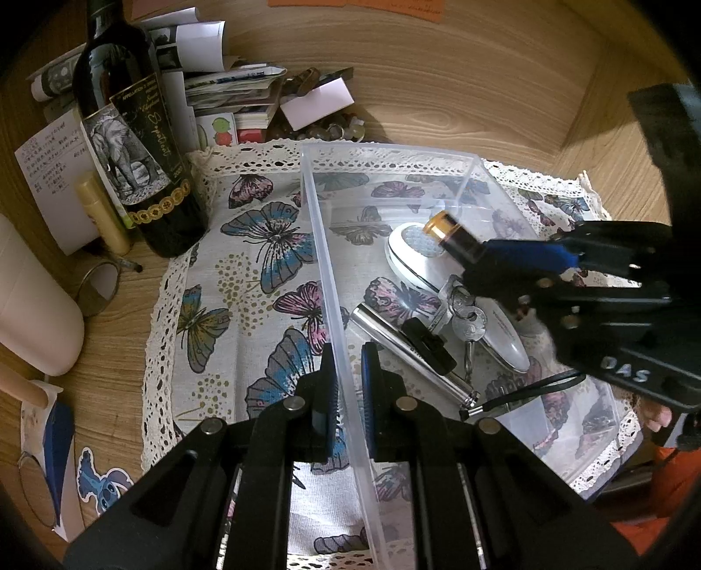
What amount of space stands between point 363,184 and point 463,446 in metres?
0.212

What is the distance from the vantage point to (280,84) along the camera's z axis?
19.8cm

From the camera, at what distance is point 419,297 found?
20.4 centimetres

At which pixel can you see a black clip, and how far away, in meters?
[427,344], 0.162 meters

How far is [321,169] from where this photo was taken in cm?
20.1

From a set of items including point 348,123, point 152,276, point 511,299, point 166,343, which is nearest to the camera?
point 511,299

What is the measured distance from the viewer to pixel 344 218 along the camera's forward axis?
24.5 centimetres

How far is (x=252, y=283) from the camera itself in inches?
7.81

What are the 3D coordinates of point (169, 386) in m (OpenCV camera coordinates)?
(-0.126, 0.071, 0.145)

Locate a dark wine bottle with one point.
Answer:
[132, 145]

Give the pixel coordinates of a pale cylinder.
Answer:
(31, 303)

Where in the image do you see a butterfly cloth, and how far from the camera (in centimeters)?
(246, 263), 20.7 centimeters

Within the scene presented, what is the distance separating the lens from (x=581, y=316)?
76 mm

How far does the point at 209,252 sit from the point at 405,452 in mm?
214

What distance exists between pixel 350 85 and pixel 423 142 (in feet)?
0.469

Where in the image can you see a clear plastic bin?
(324, 246)

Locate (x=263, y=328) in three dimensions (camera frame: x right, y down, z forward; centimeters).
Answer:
(-6.1, 3.2, 17.9)

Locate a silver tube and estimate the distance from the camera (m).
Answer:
(394,342), 0.170 m

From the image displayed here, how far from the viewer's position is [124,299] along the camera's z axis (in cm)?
18.7

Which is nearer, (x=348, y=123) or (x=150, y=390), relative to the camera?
(x=150, y=390)

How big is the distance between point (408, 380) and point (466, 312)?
0.058 m

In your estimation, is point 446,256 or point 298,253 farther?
point 298,253

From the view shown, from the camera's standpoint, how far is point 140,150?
12.8 centimetres
